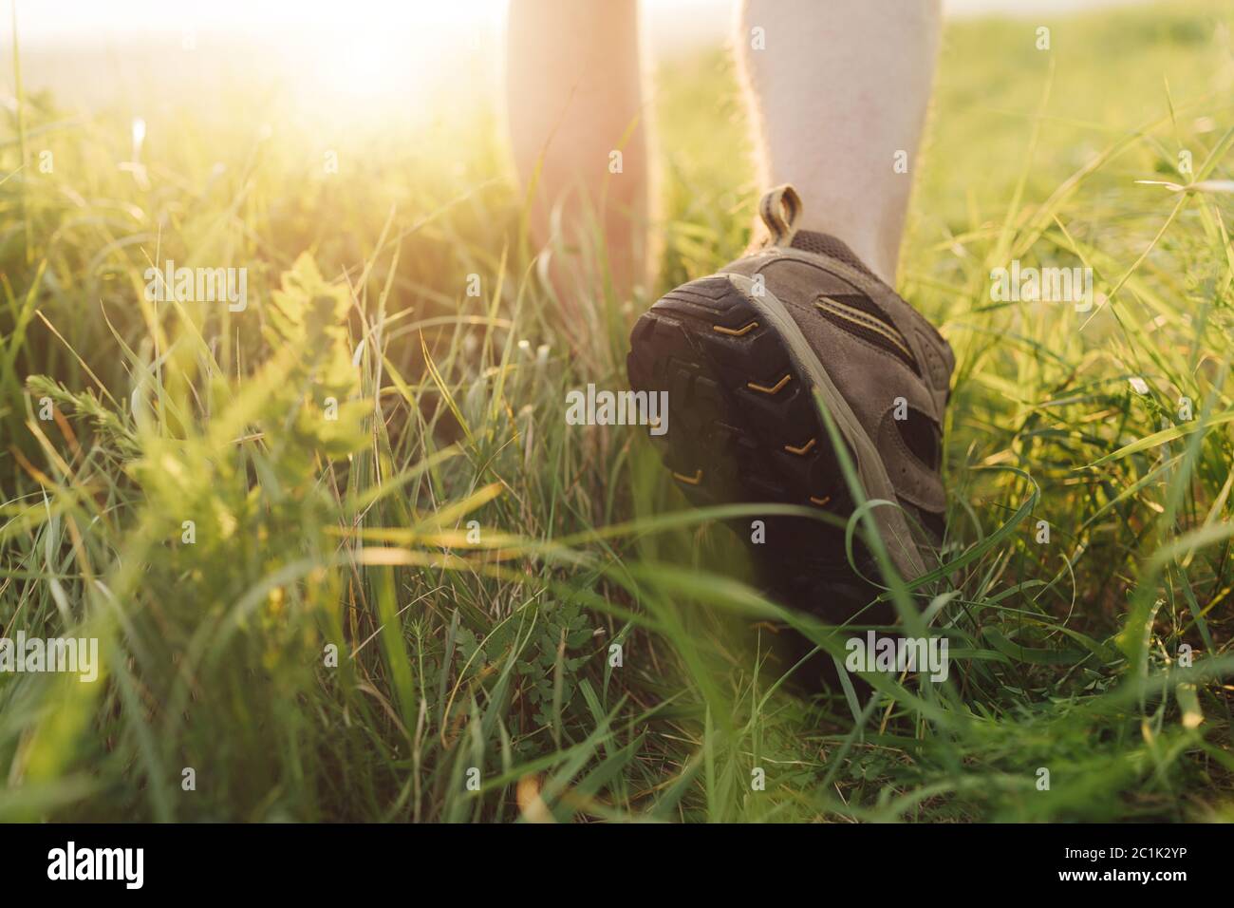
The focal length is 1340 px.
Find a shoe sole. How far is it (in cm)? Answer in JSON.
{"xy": [756, 414], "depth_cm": 77.2}
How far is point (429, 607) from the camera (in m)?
0.79
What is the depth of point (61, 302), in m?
0.99
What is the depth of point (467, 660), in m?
0.76
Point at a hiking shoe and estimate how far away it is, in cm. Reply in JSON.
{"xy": [772, 404], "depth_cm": 76.6}
